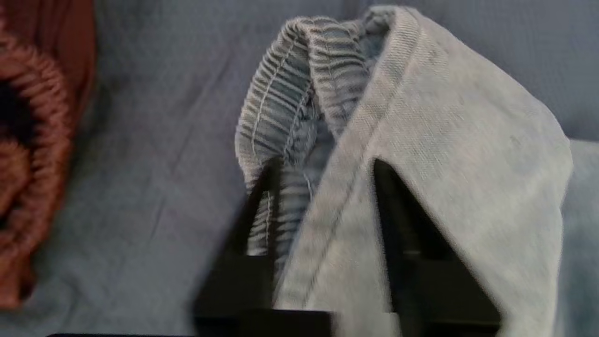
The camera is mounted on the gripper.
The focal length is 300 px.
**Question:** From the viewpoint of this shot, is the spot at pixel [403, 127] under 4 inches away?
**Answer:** no

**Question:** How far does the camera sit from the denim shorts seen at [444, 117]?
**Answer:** 7.0 inches

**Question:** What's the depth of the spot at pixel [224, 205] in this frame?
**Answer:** 7.5 inches

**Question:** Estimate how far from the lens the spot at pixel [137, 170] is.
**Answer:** 7.1 inches

